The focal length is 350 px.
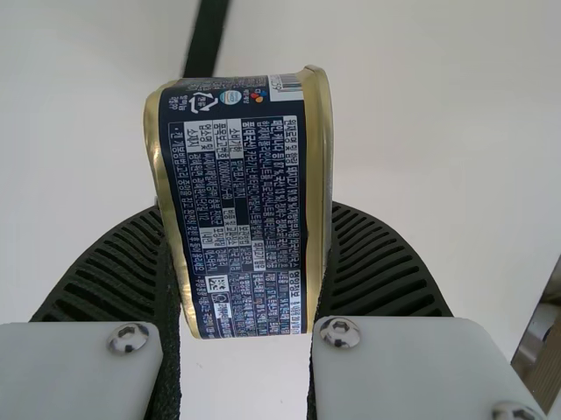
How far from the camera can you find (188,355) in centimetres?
27.1

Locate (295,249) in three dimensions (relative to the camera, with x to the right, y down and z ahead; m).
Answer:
(0.004, 0.012, 0.099)

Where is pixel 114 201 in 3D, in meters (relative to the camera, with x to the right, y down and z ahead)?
(-0.114, -0.005, 0.234)

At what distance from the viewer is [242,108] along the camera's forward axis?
86mm

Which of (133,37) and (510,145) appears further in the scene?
(510,145)

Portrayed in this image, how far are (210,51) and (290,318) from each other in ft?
0.594

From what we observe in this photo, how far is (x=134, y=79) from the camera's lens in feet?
0.715

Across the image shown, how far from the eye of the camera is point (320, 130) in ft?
0.288

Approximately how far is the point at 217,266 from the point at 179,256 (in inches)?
0.45

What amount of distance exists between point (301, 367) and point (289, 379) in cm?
1.4

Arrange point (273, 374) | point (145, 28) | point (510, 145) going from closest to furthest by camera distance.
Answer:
point (145, 28) → point (510, 145) → point (273, 374)

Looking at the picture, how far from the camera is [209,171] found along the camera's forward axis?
0.294ft

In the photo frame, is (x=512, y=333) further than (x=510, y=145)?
Yes

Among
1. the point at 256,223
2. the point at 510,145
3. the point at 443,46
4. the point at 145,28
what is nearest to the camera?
the point at 256,223

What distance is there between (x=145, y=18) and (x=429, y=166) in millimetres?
216

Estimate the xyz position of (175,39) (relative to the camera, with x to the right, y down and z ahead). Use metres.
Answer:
(-0.066, -0.107, 0.215)

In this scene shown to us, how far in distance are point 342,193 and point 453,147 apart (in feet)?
0.292

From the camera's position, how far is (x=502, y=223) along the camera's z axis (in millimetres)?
270

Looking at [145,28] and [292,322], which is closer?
[292,322]

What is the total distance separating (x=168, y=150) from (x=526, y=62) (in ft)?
0.889

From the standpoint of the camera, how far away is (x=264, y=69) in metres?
0.225

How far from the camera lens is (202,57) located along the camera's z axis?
0.219m

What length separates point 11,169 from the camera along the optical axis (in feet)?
0.731
